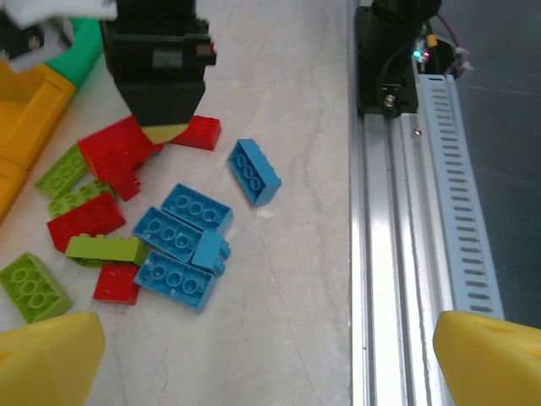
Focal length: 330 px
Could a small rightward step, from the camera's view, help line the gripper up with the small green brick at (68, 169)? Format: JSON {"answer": "no"}
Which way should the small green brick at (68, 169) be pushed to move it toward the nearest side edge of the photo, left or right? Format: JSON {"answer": "left"}
